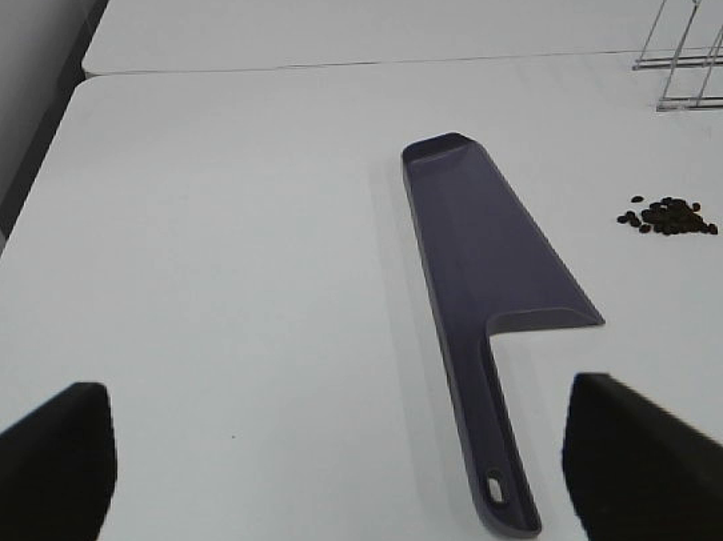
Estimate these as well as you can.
(1) Estimate how far from the lens the point at (x=443, y=484) is. No need to be exact.
Solution: ~39 centimetres.
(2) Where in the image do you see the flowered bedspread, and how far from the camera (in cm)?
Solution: I don't see any flowered bedspread in this image.
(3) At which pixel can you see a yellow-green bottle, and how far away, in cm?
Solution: I can't tell, because I don't see any yellow-green bottle.
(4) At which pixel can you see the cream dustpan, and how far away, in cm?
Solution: No cream dustpan in view, so I can't say.
